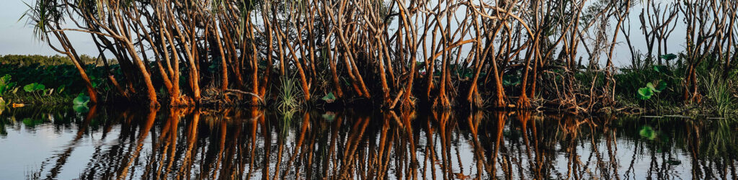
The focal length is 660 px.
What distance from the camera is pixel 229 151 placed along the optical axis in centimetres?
515

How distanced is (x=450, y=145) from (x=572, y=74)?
5.62m

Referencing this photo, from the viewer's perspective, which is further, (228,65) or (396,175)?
(228,65)

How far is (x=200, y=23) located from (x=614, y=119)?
7.11 m

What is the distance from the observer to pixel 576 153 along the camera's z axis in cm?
523

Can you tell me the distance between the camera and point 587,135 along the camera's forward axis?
6.70 meters

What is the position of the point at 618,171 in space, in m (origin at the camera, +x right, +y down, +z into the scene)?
(1.62, 0.53, 4.31)

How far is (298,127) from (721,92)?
20.5 feet

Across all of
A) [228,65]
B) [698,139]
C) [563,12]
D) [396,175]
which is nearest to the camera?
[396,175]

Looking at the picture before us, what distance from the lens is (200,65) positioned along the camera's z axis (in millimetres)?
12445

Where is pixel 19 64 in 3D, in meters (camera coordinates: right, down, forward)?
(-9.50, -0.70, 18.05)

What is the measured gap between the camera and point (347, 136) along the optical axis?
6.48m

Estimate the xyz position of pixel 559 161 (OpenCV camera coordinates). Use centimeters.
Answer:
(136, 51, 472)

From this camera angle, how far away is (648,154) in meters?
5.21

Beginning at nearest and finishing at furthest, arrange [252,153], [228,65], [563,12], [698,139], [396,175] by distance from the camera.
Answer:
[396,175]
[252,153]
[698,139]
[563,12]
[228,65]

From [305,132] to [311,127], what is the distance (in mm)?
649

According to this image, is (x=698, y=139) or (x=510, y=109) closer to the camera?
(x=698, y=139)

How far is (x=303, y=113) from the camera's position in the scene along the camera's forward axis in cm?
1034

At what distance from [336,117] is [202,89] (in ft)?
12.8

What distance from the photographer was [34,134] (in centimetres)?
675

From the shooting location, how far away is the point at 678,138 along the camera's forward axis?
6.42 metres

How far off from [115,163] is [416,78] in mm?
7290

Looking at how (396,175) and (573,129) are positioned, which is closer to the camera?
(396,175)
